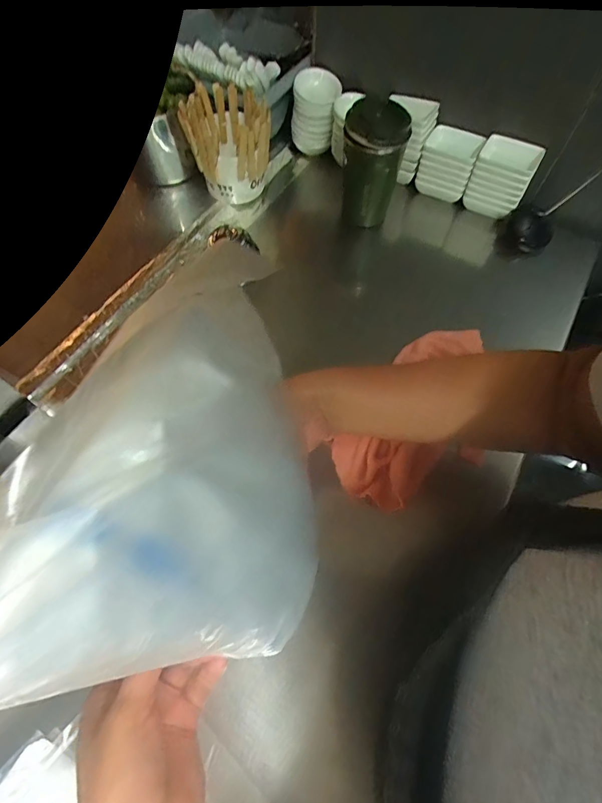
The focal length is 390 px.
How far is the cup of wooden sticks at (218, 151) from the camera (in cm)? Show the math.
Edge pixels: (231, 84), (231, 204)
Actual span ≈ 18.3 cm
Span in pixels = 204 - 84 = 120 px
Depth = focal length × actual span / span in pixels = 390 × 18.3 / 120 = 59.5 cm
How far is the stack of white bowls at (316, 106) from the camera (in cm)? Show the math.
Edge pixels: (321, 68), (303, 154)
Actual span ≈ 14.7 cm
Span in pixels = √((321 - 303)² + (154 - 68)²) = 88 px
Depth = focal length × actual span / span in pixels = 390 × 14.7 / 88 = 65.1 cm
